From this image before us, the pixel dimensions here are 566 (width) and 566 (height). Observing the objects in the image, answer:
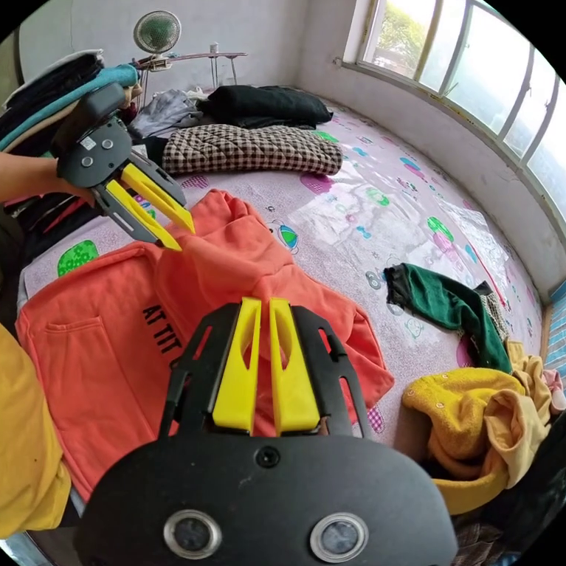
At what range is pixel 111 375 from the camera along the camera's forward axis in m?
0.258

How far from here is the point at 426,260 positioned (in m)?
0.588

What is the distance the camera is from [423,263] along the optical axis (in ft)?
1.896

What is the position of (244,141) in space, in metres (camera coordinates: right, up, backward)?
(-0.108, 0.440, -0.550)

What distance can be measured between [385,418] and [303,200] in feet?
1.953

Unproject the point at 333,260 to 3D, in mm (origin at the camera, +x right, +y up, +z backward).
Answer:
(126, 57, -502)

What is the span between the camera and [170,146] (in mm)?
496

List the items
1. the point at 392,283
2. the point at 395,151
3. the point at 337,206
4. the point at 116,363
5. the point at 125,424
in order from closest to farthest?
the point at 125,424 < the point at 116,363 < the point at 392,283 < the point at 337,206 < the point at 395,151

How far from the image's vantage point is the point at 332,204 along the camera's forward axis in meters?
0.620

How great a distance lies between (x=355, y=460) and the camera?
0.042 metres

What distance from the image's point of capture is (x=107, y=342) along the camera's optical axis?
28.4 cm

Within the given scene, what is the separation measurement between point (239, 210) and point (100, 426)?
515 millimetres

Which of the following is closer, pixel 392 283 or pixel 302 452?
pixel 302 452

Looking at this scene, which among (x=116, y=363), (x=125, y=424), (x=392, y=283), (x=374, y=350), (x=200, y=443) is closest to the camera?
(x=200, y=443)

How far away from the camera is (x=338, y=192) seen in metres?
0.660

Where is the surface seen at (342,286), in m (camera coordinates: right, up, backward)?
(0.136, -0.007, -0.465)

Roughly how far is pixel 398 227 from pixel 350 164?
0.383 meters

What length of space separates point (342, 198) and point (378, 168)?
0.443 metres

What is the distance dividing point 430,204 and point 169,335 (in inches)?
44.48

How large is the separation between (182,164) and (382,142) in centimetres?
129.8

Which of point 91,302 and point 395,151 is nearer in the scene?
point 91,302

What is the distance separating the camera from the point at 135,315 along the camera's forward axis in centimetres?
32.7

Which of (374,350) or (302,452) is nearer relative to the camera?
(302,452)
